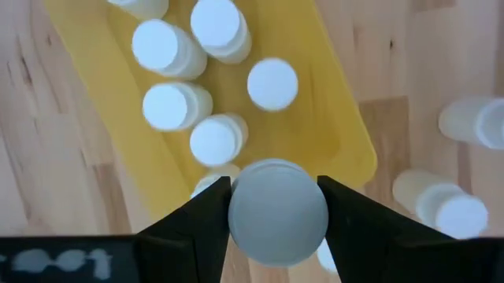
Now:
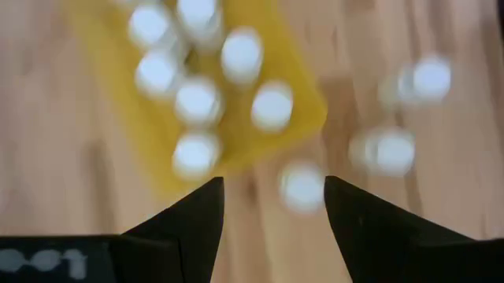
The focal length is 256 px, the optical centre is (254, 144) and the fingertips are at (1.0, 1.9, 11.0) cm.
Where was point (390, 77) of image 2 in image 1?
[462, 106]
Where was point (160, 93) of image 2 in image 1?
[174, 127]
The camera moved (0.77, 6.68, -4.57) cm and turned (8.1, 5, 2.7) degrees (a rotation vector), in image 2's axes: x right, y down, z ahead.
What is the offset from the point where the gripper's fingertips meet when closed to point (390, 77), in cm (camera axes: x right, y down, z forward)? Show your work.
In image 1: (462, 106)
Lens distortion: small
With the camera's turn undone = (462, 106) rotated by (-8.1, -5, -2.7) degrees = (424, 135)
Parallax in y = 135 − 77 = 58 px
Pixels from centre = 135 − 144 = -9 px
Depth = (focal length × move down − pixels from centre × move ahead) ÷ parallax = (256 × 6.68 − (-9) × (-4.57)) ÷ 58 = (1710.08 − 41.13) ÷ 58 = 1668.95 ÷ 58 = 28.8 cm
Right of the camera ≈ 15.6 cm
Down from the camera ≈ -7.6 cm
From the fingertips = (right, down, depth) − fingertips = (15.6, -7.6, 28.8) − (1.0, 1.9, 11.0) = (14.6, -9.5, 17.8) cm
If I closed now, would that point be between the fingertips? no
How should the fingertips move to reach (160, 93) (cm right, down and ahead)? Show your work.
In image 1: (174, 127)
Lens distortion: small
With the camera's turn undone = (174, 127) rotated by (-8.1, -5, -2.7) degrees = (149, 168)
Parallax in y = 168 − 93 = 75 px
Pixels from centre = 168 − 144 = 24 px
Depth = (focal length × move down − pixels from centre × move ahead) ÷ parallax = (256 × 6.68 − 24 × (-4.57)) ÷ 75 = (1710.08 − (-109.68)) ÷ 75 = 1819.76 ÷ 75 = 24.3 cm
Right of the camera = (x − centre x) × depth ÷ focal length = (160 − 254) × 24.3 ÷ 256 = -8.9 cm
Down from the camera = (y − centre y) × depth ÷ focal length = (93 − 144) × 24.3 ÷ 256 = -4.8 cm
From the fingertips = (right, down, depth) − fingertips = (-8.9, -4.8, 24.3) − (1.0, 1.9, 11.0) = (-9.9, -6.7, 13.3) cm
If I closed now, would that point be between the fingertips? no
